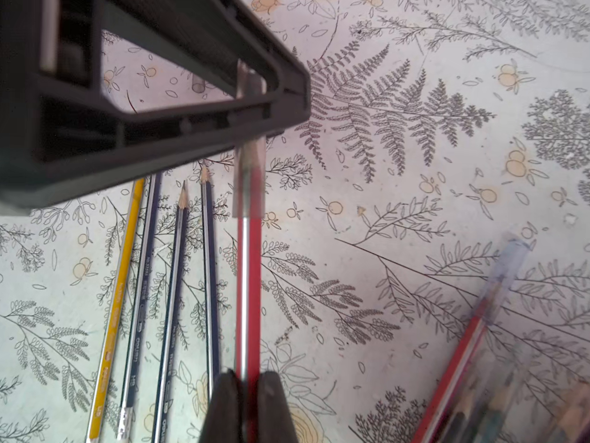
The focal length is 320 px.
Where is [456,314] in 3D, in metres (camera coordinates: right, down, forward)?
(0.085, 0.047, 0.190)

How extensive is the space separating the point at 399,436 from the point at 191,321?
123 mm

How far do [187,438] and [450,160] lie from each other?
21.8 cm

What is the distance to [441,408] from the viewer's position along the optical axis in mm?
172

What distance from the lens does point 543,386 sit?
18.1 centimetres

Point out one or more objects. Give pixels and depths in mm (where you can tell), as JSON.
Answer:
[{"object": "red pencil", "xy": [248, 300], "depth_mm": 91}, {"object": "clear protective cover", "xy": [251, 171]}]

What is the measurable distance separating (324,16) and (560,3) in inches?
6.36

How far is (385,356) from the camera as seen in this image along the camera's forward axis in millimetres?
183

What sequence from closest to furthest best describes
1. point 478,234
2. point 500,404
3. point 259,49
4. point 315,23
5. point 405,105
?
point 259,49 < point 500,404 < point 478,234 < point 405,105 < point 315,23

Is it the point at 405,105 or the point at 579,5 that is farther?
the point at 579,5

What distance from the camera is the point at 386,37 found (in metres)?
0.246

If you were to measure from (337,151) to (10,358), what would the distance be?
0.246 metres

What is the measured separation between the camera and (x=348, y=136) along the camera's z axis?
0.221 meters

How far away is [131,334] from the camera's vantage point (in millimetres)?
176

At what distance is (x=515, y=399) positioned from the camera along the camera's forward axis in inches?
7.03

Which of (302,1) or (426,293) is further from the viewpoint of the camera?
(302,1)

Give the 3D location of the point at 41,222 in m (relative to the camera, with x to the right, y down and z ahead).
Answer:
(-0.183, 0.001, 0.203)

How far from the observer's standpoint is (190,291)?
190 millimetres
